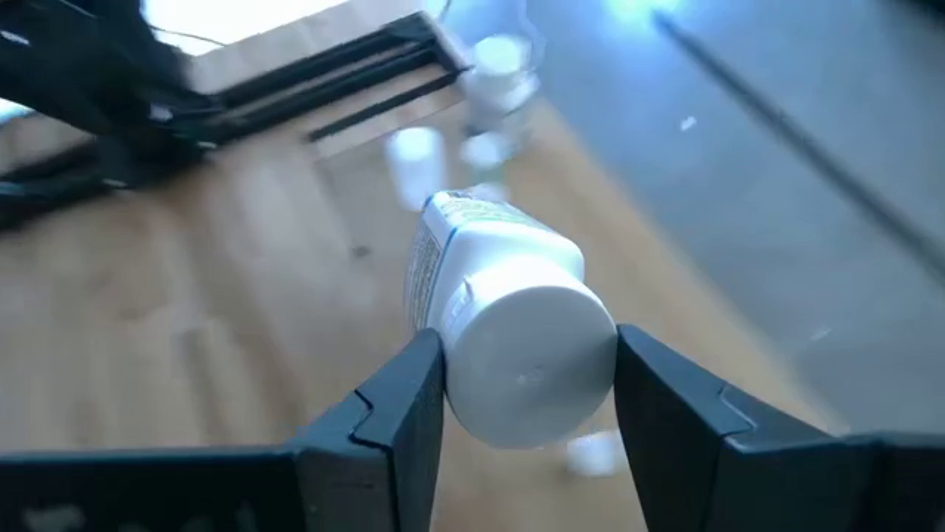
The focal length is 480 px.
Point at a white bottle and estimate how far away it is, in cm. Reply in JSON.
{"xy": [499, 83], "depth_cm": 33.0}
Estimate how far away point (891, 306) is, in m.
1.417
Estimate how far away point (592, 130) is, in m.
1.745
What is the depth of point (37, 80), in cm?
43.4
